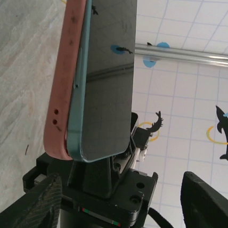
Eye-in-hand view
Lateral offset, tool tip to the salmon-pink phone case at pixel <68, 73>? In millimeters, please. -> 24 mm left.
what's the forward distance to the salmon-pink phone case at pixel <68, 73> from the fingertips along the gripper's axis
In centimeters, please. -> 2.2 cm.
